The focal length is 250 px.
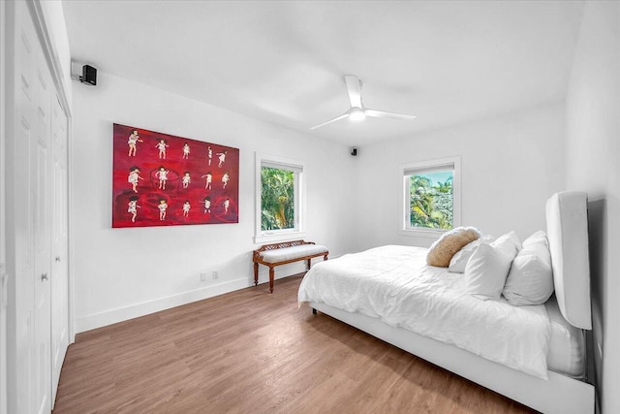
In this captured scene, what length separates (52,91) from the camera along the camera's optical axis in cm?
144

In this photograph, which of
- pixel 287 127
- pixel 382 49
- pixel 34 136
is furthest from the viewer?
pixel 287 127

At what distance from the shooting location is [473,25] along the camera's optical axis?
1.83 metres

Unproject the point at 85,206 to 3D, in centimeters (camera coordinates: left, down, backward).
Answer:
(216, -1, -244)

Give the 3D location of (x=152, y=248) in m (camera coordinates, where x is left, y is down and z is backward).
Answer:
(1.77, 0.47, -2.84)

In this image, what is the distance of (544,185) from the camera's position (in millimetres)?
3240

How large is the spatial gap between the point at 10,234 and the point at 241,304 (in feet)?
8.38

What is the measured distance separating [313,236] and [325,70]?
2895 mm

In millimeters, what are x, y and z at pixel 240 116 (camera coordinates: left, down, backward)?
(983, -1278, -3582)

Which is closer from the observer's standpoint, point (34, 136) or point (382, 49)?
point (34, 136)

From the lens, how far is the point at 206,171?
321cm

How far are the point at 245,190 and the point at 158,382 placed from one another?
7.85 ft

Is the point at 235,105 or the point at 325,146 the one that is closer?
the point at 235,105

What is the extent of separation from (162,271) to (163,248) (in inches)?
10.5

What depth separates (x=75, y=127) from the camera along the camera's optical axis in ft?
7.79

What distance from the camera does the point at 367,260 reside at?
2.78 m

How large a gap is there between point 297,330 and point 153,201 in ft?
6.80

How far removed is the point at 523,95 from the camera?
2.95 m

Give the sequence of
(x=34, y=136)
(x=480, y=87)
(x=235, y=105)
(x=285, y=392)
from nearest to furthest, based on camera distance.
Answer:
(x=34, y=136) < (x=285, y=392) < (x=480, y=87) < (x=235, y=105)

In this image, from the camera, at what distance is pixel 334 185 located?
197 inches

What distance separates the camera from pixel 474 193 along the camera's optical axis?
3.81m

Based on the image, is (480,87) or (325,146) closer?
(480,87)

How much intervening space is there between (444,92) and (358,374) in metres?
2.96
